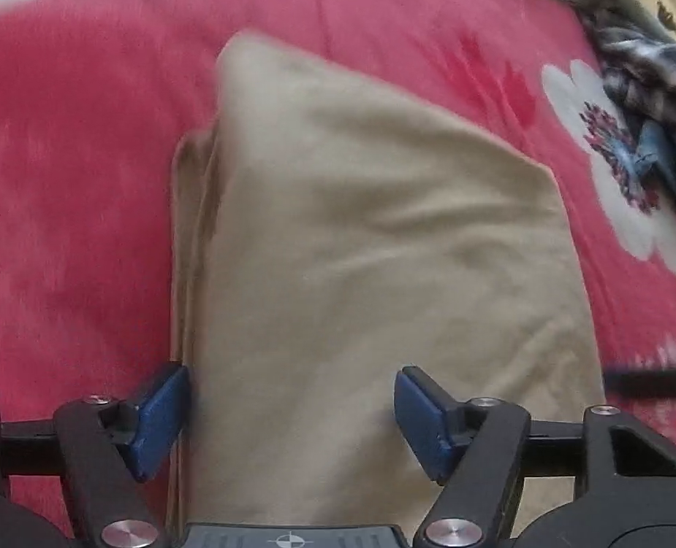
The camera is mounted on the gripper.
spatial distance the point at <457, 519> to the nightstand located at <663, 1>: 189.3 cm
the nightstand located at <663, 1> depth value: 136.5 cm
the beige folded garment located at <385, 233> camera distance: 17.7 cm
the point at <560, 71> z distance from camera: 47.9 cm
